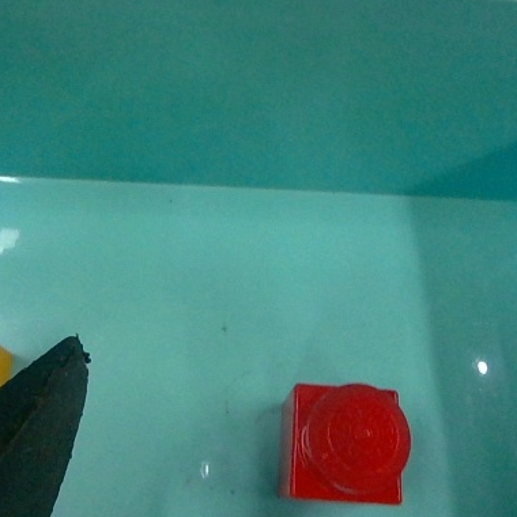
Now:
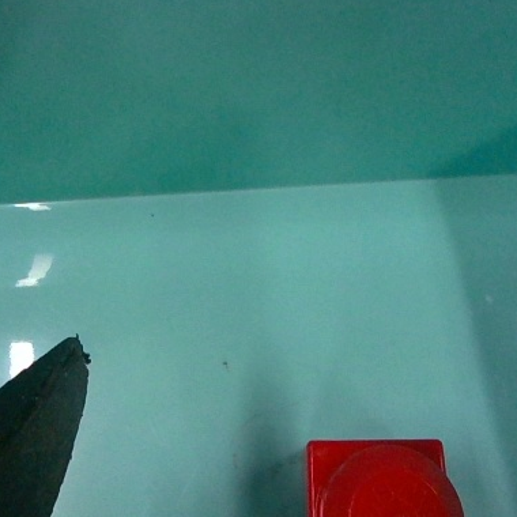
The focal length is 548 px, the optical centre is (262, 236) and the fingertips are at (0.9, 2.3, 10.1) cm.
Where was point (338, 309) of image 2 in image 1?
[320, 293]
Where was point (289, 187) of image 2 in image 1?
[286, 190]
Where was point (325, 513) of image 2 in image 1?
[309, 430]
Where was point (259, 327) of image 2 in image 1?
[254, 301]
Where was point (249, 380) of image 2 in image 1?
[242, 343]
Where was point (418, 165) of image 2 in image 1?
[395, 184]
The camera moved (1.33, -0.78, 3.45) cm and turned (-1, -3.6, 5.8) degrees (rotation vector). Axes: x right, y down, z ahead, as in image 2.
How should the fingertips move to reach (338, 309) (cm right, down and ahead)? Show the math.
In image 1: (320, 293)
Lens distortion: small
Without the rotation = (320, 293) rotated by (1, 3.6, -5.8) degrees = (360, 276)
Shift in y = 276 - 309 = -33 px
Pixels from centre = 276 - 236 = 40 px
Depth = (focal length · move down - pixels from centre · move ahead) / shift = (548 · (-0.78) - 40 · 3.45) / (-33) = (-427.44 - 138) / (-33) = -565.44 / (-33) = 17.1 cm
Right of the camera = (x - centre x) · depth / focal length = (338 - 262) · 17.1 / 548 = 2.4 cm
Down from the camera = (y - centre y) · depth / focal length = (309 - 236) · 17.1 / 548 = 2.3 cm
Offset = (right, down, depth) - fingertips = (2.4, 2.3, 17.1) - (0.9, 2.3, 10.1) = (1.5, 0.0, 7.0) cm
Would closing now pinch that exact spot? no
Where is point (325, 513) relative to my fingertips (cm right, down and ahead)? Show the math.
In image 1: (309, 430)
Lens distortion: small
Without the rotation = (309, 430) rotated by (1, 3.6, -5.8) degrees = (362, 413)
Shift in y = 413 - 513 = -100 px
Pixels from centre = 413 - 236 = 177 px
Depth = (focal length · move down - pixels from centre · move ahead) / shift = (548 · (-0.78) - 177 · 3.45) / (-100) = (-427.44 - 610.65) / (-100) = -1038.09 / (-100) = 10.4 cm
Right of the camera = (x - centre x) · depth / focal length = (325 - 262) · 10.4 / 548 = 1.2 cm
Down from the camera = (y - centre y) · depth / focal length = (513 - 236) · 10.4 / 548 = 5.3 cm
Offset = (right, down, depth) - fingertips = (1.2, 5.3, 10.4) - (0.9, 2.3, 10.1) = (0.3, 3.0, 0.3) cm
Would closing now pinch that exact spot? no
